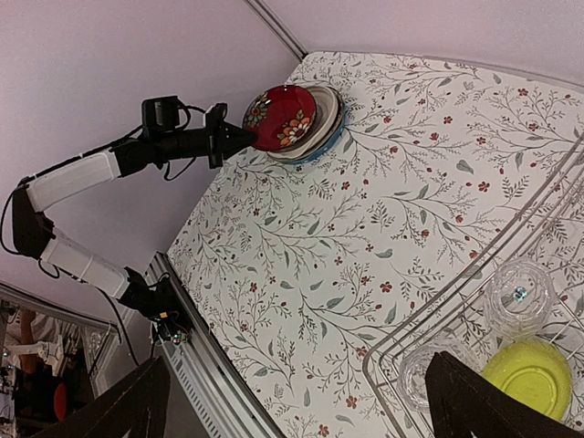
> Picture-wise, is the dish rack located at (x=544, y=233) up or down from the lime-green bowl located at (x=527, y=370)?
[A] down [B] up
[B] up
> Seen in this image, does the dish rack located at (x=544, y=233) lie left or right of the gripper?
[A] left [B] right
[B] right
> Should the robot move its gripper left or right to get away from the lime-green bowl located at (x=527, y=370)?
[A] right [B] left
[B] left
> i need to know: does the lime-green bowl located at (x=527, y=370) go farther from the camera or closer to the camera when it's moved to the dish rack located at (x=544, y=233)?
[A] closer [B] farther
[B] farther
